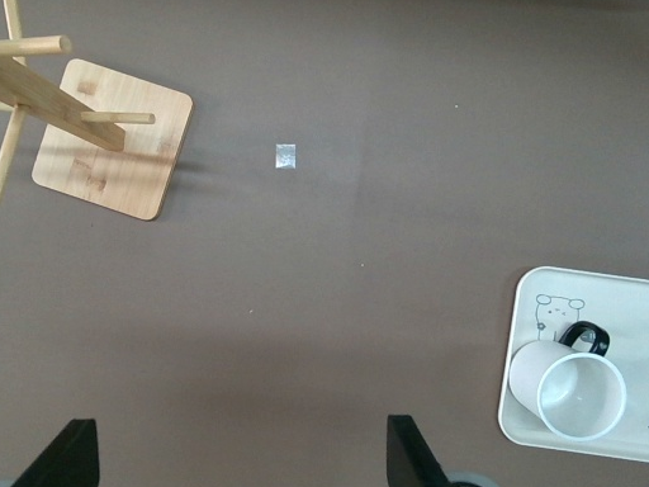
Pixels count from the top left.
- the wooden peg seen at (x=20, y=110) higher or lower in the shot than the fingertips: Higher
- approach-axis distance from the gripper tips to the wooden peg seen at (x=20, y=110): 228 mm
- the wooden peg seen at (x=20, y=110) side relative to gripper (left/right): Left
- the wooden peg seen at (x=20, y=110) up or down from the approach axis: Up
